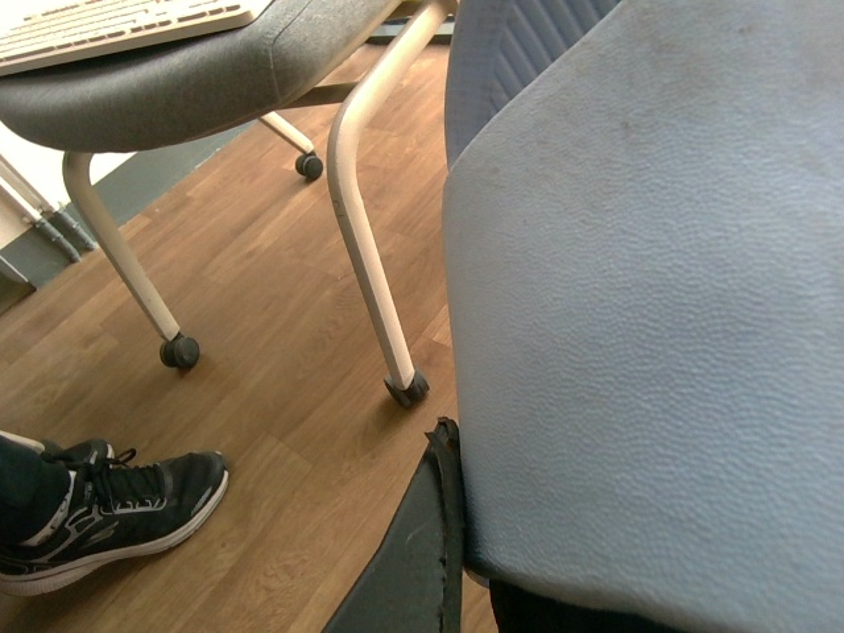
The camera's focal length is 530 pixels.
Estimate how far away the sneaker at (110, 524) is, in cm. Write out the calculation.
Real size: about 12.2 cm
Endpoints: (89, 463), (123, 558)
Apparent size = sqrt((123 - 89)^2 + (558 - 463)^2) = 101 px
Distance = focal length * real size / apparent size = 530 * 12.2 / 101 = 64.0 cm
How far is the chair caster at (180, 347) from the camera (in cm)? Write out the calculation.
Real size: about 5.6 cm
Endpoints: (180, 334), (180, 367)
Apparent size = 367 - 334 = 33 px
Distance = focal length * real size / apparent size = 530 * 5.6 / 33 = 89.9 cm
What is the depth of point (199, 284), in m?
1.07
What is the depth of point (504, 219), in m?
0.08
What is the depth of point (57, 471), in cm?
57.5
